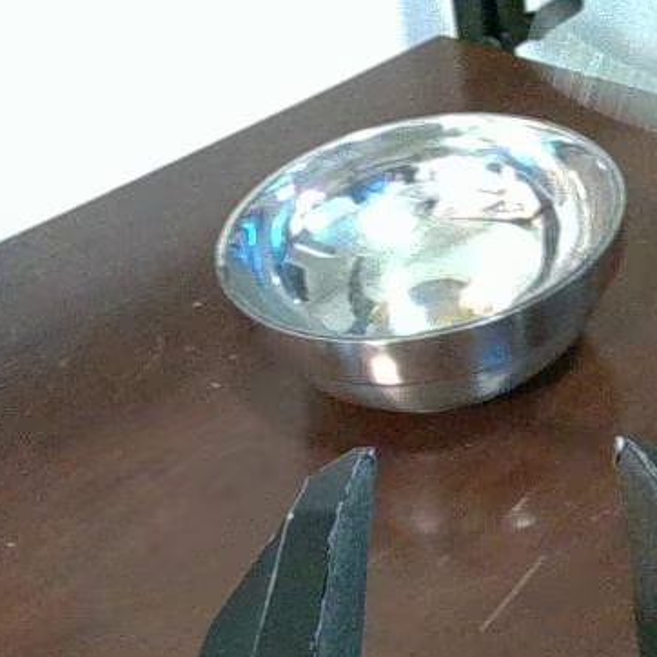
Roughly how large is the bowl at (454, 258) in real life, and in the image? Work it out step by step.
True size ≈ 14.7 cm
Endpoints: (234, 306), (621, 223)
Size in pixels = √((621 − 234)² + (306 − 223)²) = 396 px
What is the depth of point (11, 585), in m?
0.268
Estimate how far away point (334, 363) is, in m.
0.258
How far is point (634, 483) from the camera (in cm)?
10.0
